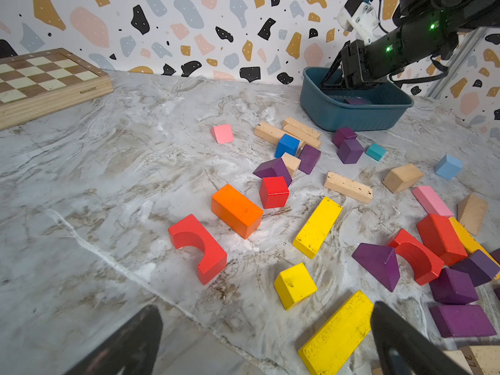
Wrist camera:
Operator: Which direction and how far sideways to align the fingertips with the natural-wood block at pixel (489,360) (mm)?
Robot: right 217
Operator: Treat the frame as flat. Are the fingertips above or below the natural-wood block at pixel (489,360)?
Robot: above
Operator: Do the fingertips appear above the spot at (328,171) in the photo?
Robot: no
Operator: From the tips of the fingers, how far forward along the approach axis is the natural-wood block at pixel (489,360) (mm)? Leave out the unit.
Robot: 51
